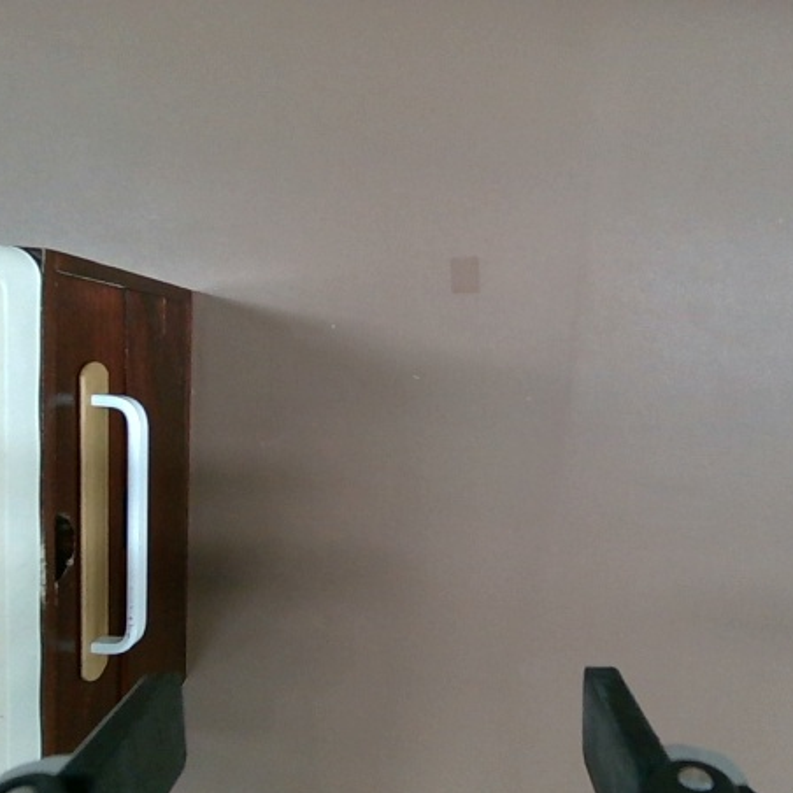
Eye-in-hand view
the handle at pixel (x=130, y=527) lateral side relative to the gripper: Left
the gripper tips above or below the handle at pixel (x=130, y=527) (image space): Below
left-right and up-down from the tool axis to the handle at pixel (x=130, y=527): Left: 18.0 centimeters, down: 5.6 centimeters
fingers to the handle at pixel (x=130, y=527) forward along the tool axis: 27.2 centimeters
